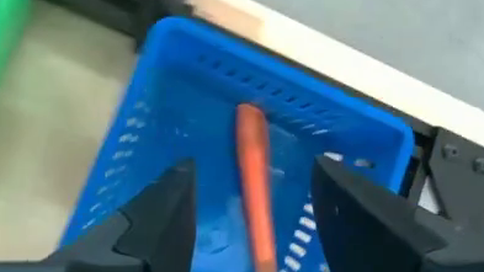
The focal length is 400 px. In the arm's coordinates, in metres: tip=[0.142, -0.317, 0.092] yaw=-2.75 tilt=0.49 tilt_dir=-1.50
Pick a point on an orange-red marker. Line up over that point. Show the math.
Orange-red marker: pixel (254, 186)
Going straight down, the gripper lands at: (213, 164)
Offset right in the picture ≈ 0.018 m
Offset up in the picture ≈ -0.011 m
Picture right, in the arm's axes = (cos(yaw), sin(yaw)) = (cos(-2.75), sin(-2.75)) = (-0.924, -0.382)
Picture up, in the arm's axes = (-sin(yaw), cos(yaw)) = (0.382, -0.924)
Move = offset right * picture right + offset up * picture up = 0.018 * (-0.924, -0.382) + (-0.011) * (0.382, -0.924) = (-0.021, 0.003) m
Target = tip + move = (0.142, -0.317) + (-0.021, 0.003) = (0.121, -0.314) m
Length of the move = sqrt((-0.021)^2 + 0.003^2) = 0.021 m
Lined up before moving (within 0.02 m)? 0.021 >= 0.02, so no
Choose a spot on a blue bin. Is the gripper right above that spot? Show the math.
Blue bin: pixel (200, 101)
Going straight down, the gripper lands at: (213, 164)
Offset right in the picture ≈ -0.007 m
Offset up in the picture ≈ 0.031 m
Picture right, in the arm's axes = (cos(yaw), sin(yaw)) = (cos(-2.75), sin(-2.75)) = (-0.924, -0.382)
Picture up, in the arm's axes = (-sin(yaw), cos(yaw)) = (0.382, -0.924)
Move = offset right * picture right + offset up * picture up = -0.007 * (-0.924, -0.382) + 0.031 * (0.382, -0.924) = (0.018, -0.026) m
Target = tip + move = (0.142, -0.317) + (0.018, -0.026) = (0.160, -0.343) m
Length of the move = sqrt(0.018^2 + (-0.026)^2) = 0.032 m
Lined up (within 0.02 m)? 0.032 >= 0.02, so no
